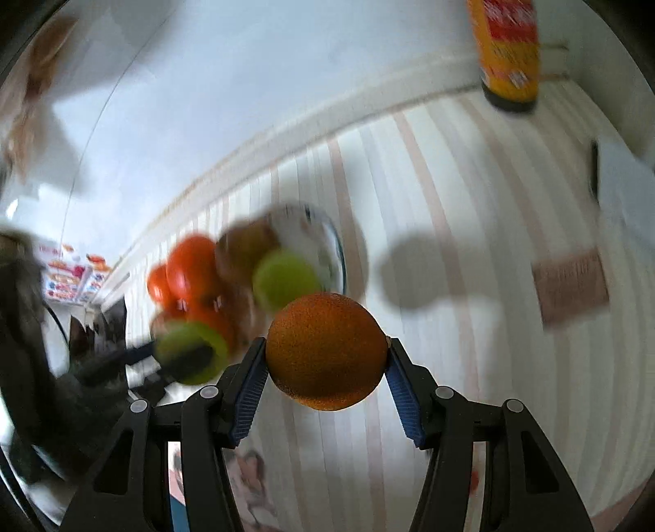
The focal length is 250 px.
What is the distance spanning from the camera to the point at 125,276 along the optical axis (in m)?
0.555

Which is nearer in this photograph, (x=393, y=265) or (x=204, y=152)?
(x=393, y=265)

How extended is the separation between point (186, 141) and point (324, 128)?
170 mm

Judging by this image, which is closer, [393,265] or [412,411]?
[412,411]

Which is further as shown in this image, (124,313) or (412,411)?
(124,313)

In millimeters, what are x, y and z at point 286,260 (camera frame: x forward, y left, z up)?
(195, 31, 14)

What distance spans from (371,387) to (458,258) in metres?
0.132

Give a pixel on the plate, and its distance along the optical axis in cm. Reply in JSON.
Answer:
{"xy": [328, 242], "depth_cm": 21.2}

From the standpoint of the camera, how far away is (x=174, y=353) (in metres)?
0.139

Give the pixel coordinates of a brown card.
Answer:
[570, 283]

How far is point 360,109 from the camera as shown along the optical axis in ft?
0.769

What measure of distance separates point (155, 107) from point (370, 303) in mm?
304

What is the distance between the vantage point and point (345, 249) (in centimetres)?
22.9

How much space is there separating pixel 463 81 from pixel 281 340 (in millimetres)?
303

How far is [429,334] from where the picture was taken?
17.9 centimetres

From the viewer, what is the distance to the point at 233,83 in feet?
0.613

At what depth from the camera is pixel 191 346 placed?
0.143m

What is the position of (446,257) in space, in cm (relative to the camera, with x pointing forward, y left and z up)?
(18.3, -9.3, 1.6)

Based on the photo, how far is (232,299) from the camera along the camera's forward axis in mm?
280
